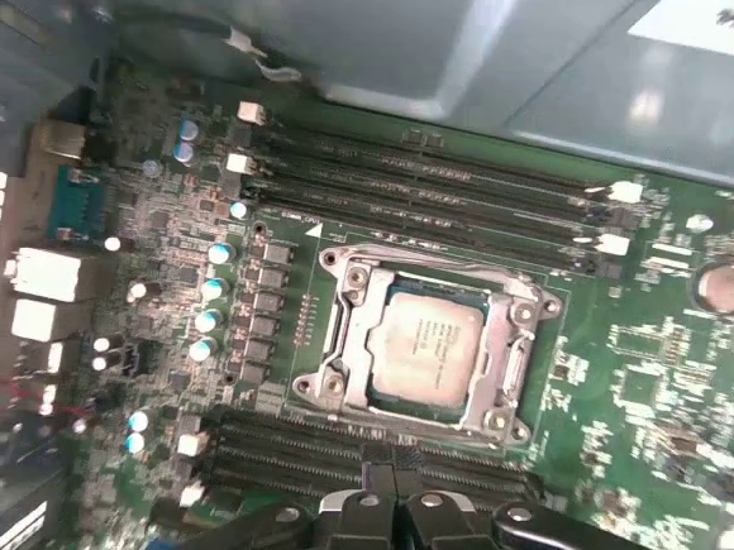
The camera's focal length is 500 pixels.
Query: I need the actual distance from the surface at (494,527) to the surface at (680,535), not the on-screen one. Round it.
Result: About 17cm
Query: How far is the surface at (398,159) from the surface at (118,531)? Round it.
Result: About 21cm
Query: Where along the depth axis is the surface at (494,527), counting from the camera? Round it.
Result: About 10cm
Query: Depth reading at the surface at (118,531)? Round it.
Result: About 23cm
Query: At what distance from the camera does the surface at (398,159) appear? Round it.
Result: About 21cm
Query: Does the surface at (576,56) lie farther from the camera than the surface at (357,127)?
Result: No
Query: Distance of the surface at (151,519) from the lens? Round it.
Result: About 21cm
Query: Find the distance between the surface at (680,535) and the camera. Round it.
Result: About 22cm
